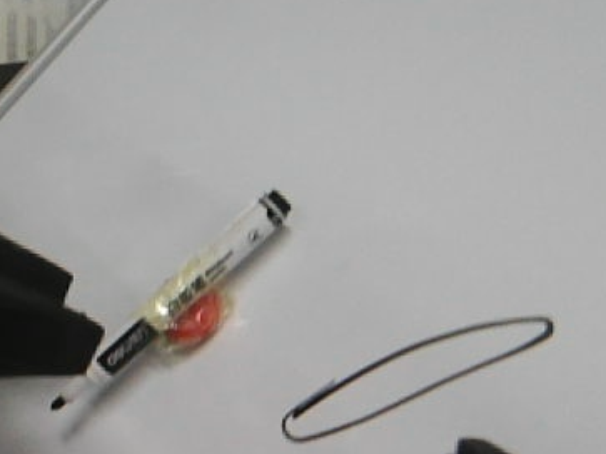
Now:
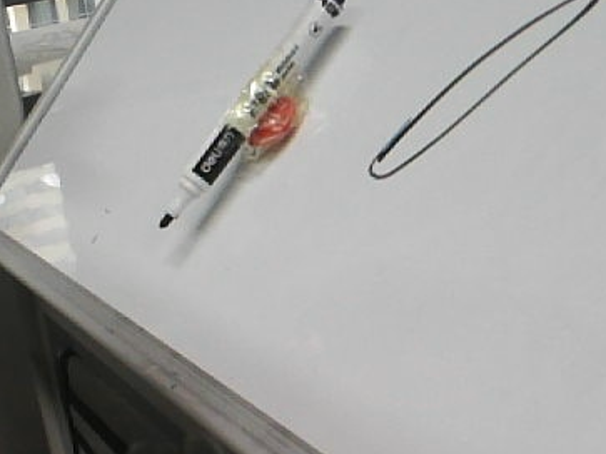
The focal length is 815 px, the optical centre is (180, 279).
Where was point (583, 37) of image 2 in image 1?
[526, 372]
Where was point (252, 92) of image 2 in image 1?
[176, 289]
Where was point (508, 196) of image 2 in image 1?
out of view
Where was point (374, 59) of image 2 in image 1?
[312, 283]
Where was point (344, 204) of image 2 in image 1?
[250, 453]
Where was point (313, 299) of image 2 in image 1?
out of view
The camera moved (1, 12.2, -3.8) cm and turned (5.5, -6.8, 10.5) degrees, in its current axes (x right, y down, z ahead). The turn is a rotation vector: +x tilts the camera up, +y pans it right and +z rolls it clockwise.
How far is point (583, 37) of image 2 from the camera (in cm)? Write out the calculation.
Same point in image 1: (526, 372)
Lens distortion: small
With the camera's turn undone = (526, 372) rotated by (-5.5, 6.8, -10.5) degrees = (671, 381)
Shift in y = 381 − 37 = 344 px
Pixels from centre = 381 − 279 = 102 px
Depth = (focal length × move down − pixels from centre × move ahead) ÷ shift = (815 × 12.2 − 102 × (-3.8)) ÷ 344 = (9943 − (-387.6)) ÷ 344 = 10330.6 ÷ 344 = 30.0 cm
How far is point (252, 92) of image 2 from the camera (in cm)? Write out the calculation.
Same point in image 1: (176, 289)
Lens distortion: small
With the camera's turn undone = (176, 289) rotated by (-5.5, 6.8, -10.5) degrees = (282, 359)
Shift in y = 359 − 92 = 267 px
Pixels from centre = 359 − 279 = 80 px
Depth = (focal length × move down − pixels from centre × move ahead) ÷ shift = (815 × 12.2 − 80 × (-3.8)) ÷ 267 = (9943 − (-304)) ÷ 267 = 10247 ÷ 267 = 38.4 cm
